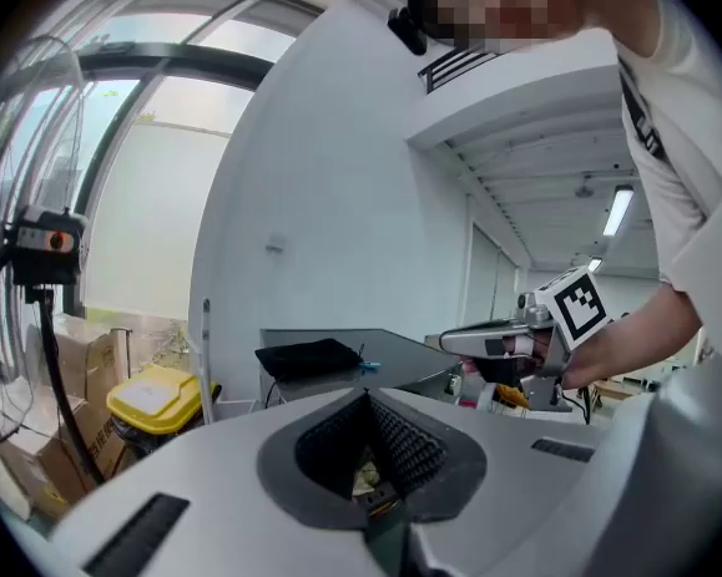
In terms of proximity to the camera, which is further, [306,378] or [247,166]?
[247,166]

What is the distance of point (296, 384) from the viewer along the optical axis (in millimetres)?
341

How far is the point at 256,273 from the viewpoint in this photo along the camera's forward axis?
86.6 cm

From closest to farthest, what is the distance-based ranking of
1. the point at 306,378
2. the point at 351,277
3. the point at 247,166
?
the point at 306,378 → the point at 247,166 → the point at 351,277

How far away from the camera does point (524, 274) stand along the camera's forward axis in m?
3.960

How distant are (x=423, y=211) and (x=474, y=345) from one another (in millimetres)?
1618

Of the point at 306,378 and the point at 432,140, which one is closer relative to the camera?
the point at 306,378

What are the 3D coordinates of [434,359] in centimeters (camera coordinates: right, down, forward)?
(24.0, 23.2, 56.9)

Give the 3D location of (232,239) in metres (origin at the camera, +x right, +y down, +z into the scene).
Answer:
(-0.601, -0.232, 0.788)

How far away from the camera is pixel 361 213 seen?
1.183 meters

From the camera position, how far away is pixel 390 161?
129.5cm

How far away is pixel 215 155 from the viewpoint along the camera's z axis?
0.904 m

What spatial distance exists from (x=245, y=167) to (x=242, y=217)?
25.8 centimetres

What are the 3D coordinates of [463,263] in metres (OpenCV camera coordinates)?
(1.202, -0.304, 2.061)

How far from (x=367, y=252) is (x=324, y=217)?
1.158 feet

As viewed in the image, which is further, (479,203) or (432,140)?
(479,203)

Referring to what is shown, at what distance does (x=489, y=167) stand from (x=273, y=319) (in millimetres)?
2655

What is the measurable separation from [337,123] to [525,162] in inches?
78.40

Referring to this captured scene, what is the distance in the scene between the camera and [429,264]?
5.385ft

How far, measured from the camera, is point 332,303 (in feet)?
3.662

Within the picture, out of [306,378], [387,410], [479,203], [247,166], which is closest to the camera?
[387,410]

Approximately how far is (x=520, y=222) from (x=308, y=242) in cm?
368.0

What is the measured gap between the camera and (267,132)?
79.8 cm
